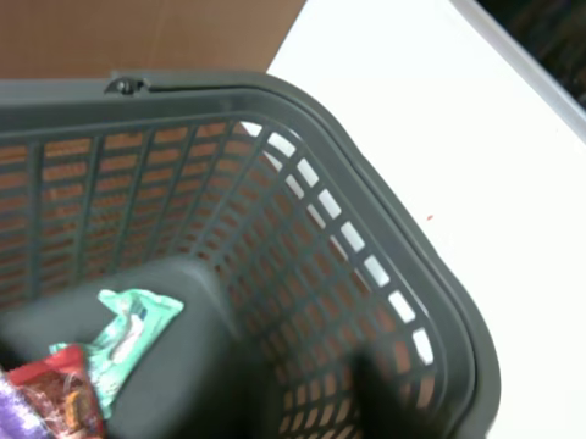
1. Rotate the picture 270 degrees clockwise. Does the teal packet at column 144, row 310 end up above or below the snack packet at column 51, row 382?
Above.
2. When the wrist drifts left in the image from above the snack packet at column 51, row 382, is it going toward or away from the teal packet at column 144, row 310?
Away from.
